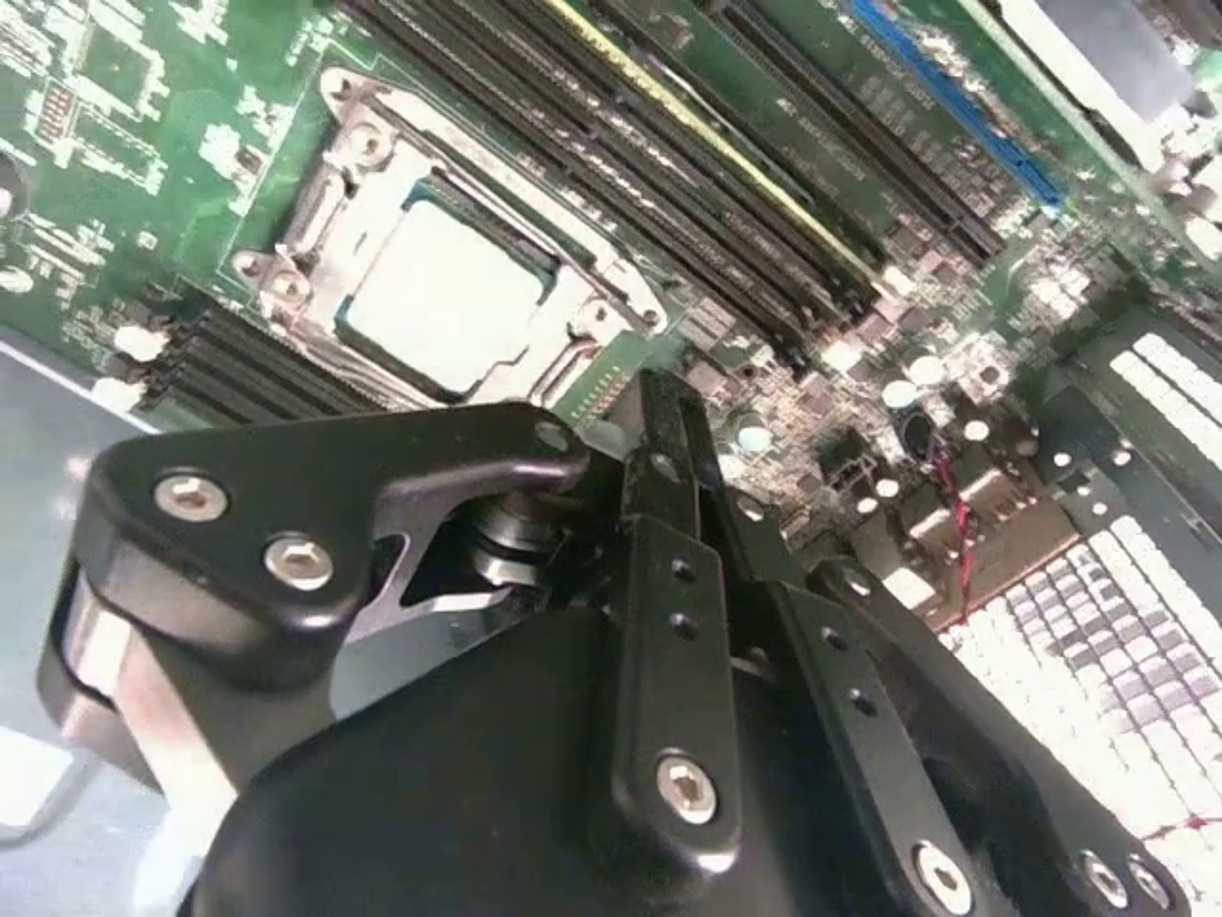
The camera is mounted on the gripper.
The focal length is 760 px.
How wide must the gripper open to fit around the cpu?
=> 0.044 m
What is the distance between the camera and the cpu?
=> 0.202 m
